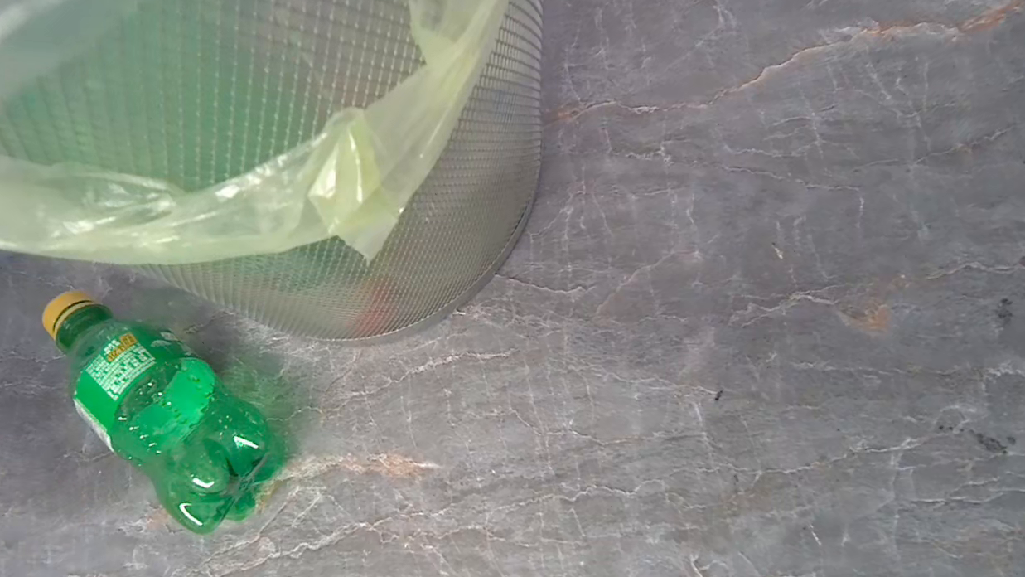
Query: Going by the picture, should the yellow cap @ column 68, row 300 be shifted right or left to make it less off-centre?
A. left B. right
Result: B.
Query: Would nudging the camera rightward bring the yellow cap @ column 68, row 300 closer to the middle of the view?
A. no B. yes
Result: A.
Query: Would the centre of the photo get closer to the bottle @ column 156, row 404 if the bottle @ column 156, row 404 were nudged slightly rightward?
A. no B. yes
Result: B.
